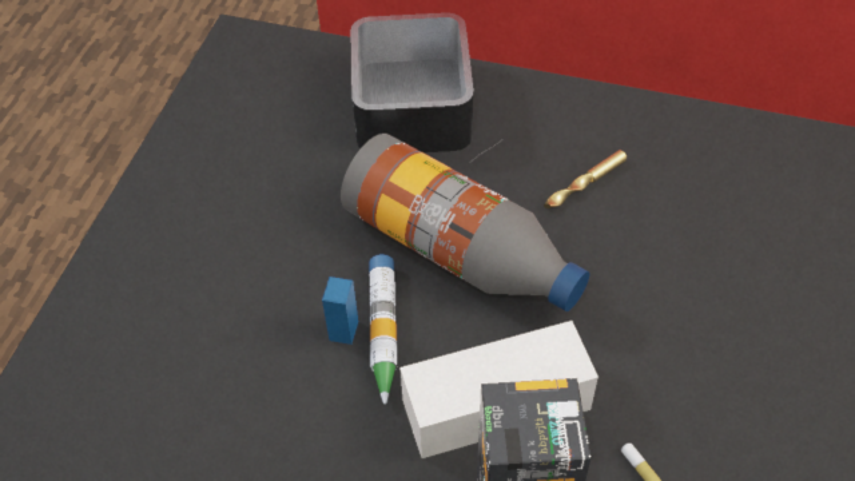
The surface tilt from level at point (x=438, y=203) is 23°.
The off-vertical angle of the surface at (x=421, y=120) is 0°.
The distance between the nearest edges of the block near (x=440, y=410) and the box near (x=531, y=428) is 2.4 centimeters.
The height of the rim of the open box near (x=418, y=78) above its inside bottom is 4.4 centimeters.
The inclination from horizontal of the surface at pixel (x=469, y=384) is 0°.
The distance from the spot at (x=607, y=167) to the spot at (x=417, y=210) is 16.6 centimeters.
